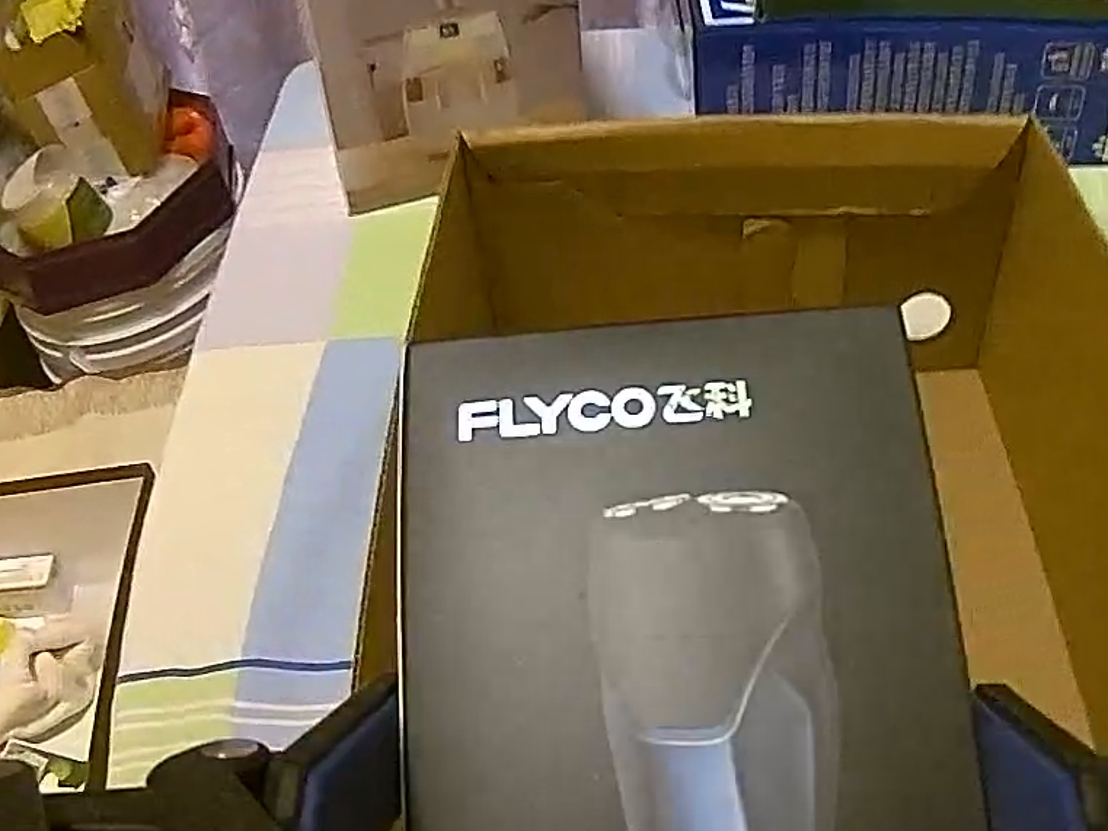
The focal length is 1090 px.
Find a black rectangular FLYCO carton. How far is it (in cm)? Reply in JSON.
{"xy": [687, 725], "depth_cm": 13.4}
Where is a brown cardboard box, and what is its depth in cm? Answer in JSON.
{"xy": [88, 88], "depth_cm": 87.4}
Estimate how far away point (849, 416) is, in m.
0.153
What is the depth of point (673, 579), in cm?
14.3
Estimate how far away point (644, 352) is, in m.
0.158
